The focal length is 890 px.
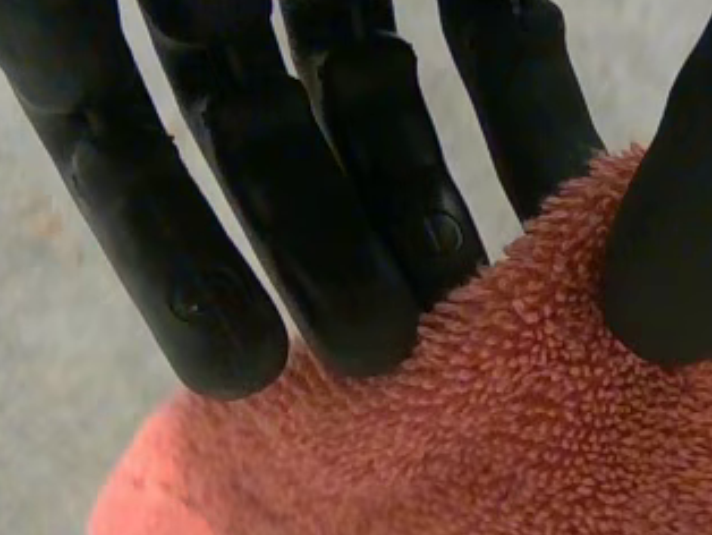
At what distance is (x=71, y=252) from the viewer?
65.3 centimetres

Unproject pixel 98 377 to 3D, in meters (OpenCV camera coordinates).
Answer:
(-0.181, 0.079, 0.651)

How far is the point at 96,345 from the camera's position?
0.652m

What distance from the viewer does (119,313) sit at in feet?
2.151

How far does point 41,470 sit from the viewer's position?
25.26 inches

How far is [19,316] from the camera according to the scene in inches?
25.41

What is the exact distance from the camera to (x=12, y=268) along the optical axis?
0.646 metres

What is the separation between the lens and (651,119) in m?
0.733

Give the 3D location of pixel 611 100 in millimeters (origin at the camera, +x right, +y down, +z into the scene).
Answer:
(207, -135, 725)

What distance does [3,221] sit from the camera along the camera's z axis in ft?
2.121

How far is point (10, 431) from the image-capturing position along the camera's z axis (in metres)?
0.640
